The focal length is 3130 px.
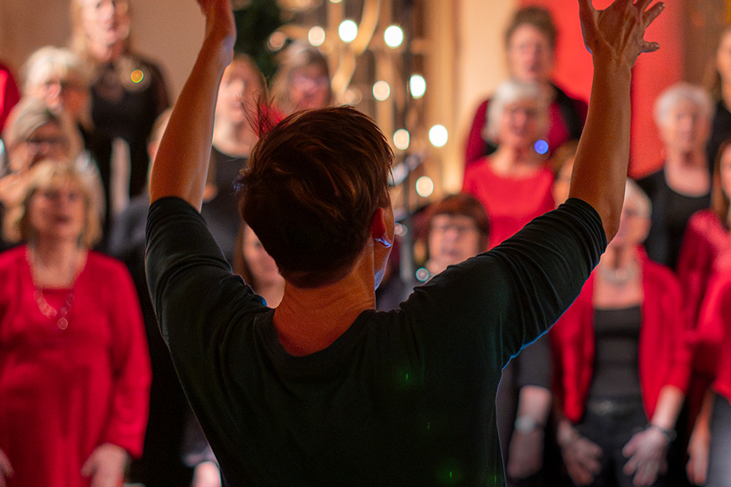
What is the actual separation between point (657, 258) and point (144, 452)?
2.22m

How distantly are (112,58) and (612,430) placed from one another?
249 cm

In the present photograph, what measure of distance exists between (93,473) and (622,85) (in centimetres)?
607

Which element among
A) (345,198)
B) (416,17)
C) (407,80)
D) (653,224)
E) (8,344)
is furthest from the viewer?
(416,17)

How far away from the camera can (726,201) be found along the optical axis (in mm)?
11335

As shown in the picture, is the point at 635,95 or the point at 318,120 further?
the point at 635,95

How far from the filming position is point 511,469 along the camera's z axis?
34.1ft

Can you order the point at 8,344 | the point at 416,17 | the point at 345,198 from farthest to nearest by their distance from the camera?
the point at 416,17
the point at 8,344
the point at 345,198

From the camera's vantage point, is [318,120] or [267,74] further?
[267,74]

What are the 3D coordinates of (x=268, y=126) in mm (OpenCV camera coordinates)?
(-113, -136, 3635)

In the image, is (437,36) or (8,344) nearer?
(8,344)

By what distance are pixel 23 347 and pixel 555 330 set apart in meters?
1.92

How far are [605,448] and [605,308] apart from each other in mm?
479

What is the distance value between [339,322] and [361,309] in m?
0.05

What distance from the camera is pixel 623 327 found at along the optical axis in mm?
10499

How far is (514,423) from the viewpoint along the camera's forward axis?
1051 centimetres

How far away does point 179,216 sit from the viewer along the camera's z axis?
3.66m

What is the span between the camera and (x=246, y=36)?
44.1ft

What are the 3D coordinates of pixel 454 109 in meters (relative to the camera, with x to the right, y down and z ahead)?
(0.54, -0.82, 19.13)

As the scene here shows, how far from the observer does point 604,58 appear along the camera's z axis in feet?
11.8

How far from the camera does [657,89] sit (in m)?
18.5

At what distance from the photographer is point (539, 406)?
10397 millimetres

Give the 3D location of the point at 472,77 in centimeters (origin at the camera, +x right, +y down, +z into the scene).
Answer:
(65, -100, 1897)
